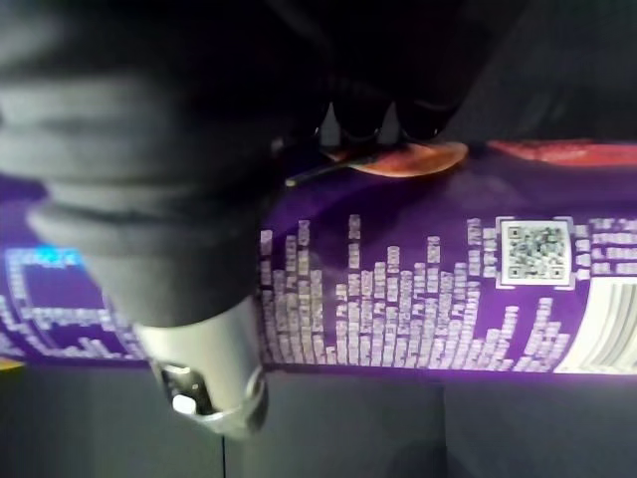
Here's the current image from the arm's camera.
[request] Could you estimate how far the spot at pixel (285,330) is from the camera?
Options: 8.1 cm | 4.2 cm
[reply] 8.1 cm
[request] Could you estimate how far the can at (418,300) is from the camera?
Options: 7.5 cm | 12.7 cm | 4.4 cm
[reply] 7.5 cm
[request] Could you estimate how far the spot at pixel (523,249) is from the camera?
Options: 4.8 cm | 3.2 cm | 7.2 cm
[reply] 7.2 cm
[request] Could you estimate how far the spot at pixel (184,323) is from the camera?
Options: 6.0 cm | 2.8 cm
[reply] 6.0 cm
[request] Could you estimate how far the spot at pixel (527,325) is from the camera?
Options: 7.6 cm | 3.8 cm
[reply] 7.6 cm
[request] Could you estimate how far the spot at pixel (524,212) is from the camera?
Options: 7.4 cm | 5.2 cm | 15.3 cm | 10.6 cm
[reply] 7.4 cm
